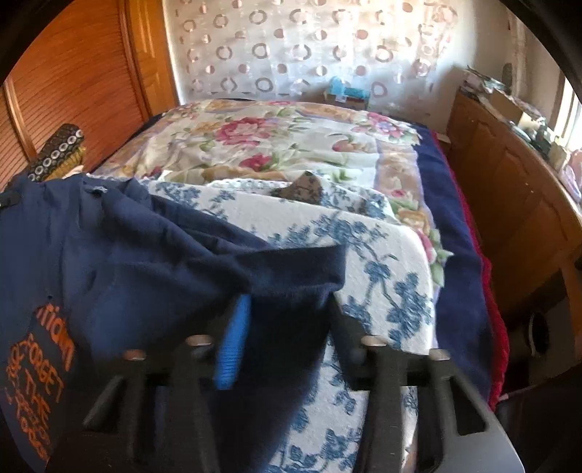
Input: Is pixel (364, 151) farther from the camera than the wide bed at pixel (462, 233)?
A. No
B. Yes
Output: B. Yes
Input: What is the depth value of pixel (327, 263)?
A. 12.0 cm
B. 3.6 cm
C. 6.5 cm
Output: A. 12.0 cm
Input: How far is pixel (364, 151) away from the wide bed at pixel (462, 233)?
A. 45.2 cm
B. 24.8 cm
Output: A. 45.2 cm
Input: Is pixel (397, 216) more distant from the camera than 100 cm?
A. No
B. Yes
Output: A. No
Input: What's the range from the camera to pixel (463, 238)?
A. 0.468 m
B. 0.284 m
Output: A. 0.468 m
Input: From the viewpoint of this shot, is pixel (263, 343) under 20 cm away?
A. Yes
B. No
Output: A. Yes
